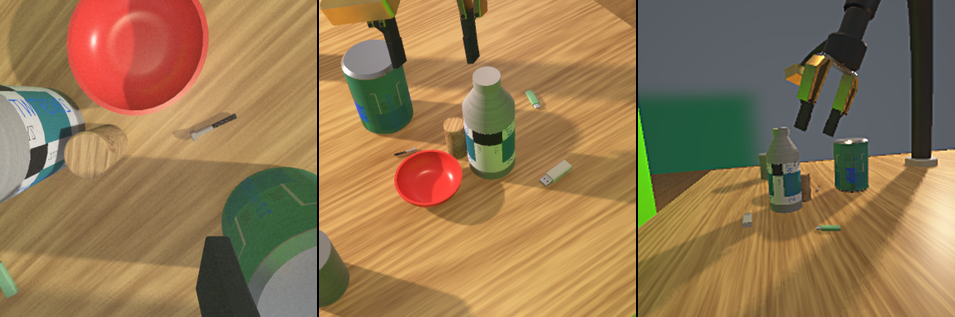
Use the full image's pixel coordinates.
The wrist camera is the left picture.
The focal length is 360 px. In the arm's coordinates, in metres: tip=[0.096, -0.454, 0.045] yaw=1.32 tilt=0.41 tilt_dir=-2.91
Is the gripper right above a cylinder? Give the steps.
Cylinder: pixel (95, 150)
Going straight down, the gripper lands at: (134, 173)
Error right in the image ≈ -0.013 m
Error up in the image ≈ 0.025 m
Image right, in the arm's axes = (cos(yaw), sin(yaw)) = (cos(1.32), sin(1.32)) = (0.248, 0.969)
Image up, in the arm's axes = (-sin(yaw), cos(yaw)) = (-0.969, 0.248)
Move = error right × image right + error up × image up = -0.013 × (0.248, 0.969) + 0.025 × (-0.969, 0.248) = (-0.027, -0.006) m
Goal = tip + move = (0.096, -0.454) + (-0.027, -0.006) = (0.069, -0.460) m
Length of the move = √((-0.027)² + (-0.006)²) = 0.028 m
Lined up (within 0.02 m)? 0.028 ≥ 0.02, so no
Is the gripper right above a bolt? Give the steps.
Bolt: pixel (211, 127)
Going straight down, the gripper lands at: (134, 173)
Error right in the image ≈ 0.049 m
Error up in the image ≈ 0.035 m
Image right, in the arm's axes = (cos(yaw), sin(yaw)) = (cos(1.32), sin(1.32)) = (0.248, 0.969)
Image up, in the arm's axes = (-sin(yaw), cos(yaw)) = (-0.969, 0.248)
Move = error right × image right + error up × image up = 0.049 × (0.248, 0.969) + 0.035 × (-0.969, 0.248) = (-0.022, 0.056) m
Goal = tip + move = (0.096, -0.454) + (-0.022, 0.056) = (0.074, -0.398) m
Length of the move = √((-0.022)² + 0.056²) = 0.060 m
Lined up (within 0.02 m)? 0.060 ≥ 0.02, so no
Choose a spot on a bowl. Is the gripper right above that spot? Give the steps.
Bowl: pixel (137, 51)
Going straight down, the gripper lands at: (134, 173)
Error right in the image ≈ 0.000 m
Error up in the image ≈ 0.081 m
Image right, in the arm's axes = (cos(yaw), sin(yaw)) = (cos(1.32), sin(1.32)) = (0.248, 0.969)
Image up, in the arm's axes = (-sin(yaw), cos(yaw)) = (-0.969, 0.248)
Move = error right × image right + error up × image up = 0.000 × (0.248, 0.969) + 0.081 × (-0.969, 0.248) = (-0.078, 0.020) m
Goal = tip + move = (0.096, -0.454) + (-0.078, 0.020) = (0.018, -0.434) m
Length of the move = √((-0.078)² + 0.020²) = 0.081 m
Lined up (within 0.02 m)? 0.081 ≥ 0.02, so no
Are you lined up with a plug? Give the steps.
Plug: pixel (2, 277)
Going straight down, the gripper lands at: (134, 173)
Error right in the image ≈ -0.100 m
Error up in the image ≈ -0.086 m
Image right, in the arm's axes = (cos(yaw), sin(yaw)) = (cos(1.32), sin(1.32)) = (0.248, 0.969)
Image up, in the arm's axes = (-sin(yaw), cos(yaw)) = (-0.969, 0.248)
Move = error right × image right + error up × image up = -0.100 × (0.248, 0.969) + (-0.086) × (-0.969, 0.248) = (0.059, -0.118) m
Goal = tip + move = (0.096, -0.454) + (0.059, -0.118) = (0.155, -0.572) m
Length of the move = √(0.059² + (-0.118)²) = 0.132 m
Lined up (within 0.02 m)? 0.132 ≥ 0.02, so no
